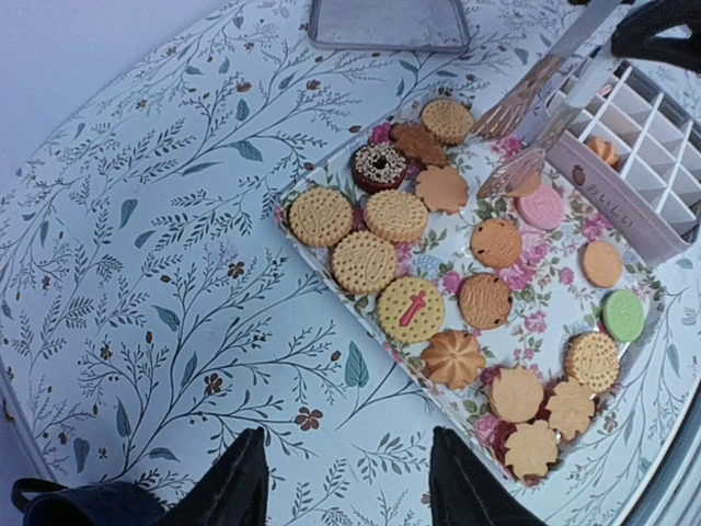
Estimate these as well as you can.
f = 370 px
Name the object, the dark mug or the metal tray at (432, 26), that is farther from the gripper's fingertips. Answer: metal tray
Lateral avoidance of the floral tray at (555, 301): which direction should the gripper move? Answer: left
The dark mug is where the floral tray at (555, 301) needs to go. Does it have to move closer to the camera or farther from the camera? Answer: closer
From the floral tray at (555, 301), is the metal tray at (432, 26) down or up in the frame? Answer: up
